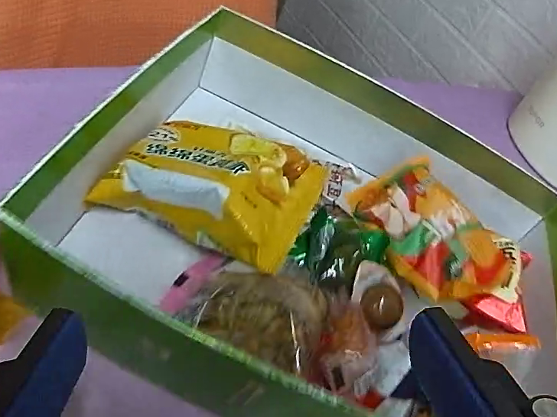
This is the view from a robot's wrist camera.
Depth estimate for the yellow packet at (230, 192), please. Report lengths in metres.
about 0.213 m
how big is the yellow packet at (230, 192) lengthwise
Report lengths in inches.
about 3.8 in
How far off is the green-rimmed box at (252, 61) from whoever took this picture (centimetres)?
about 31.0 cm
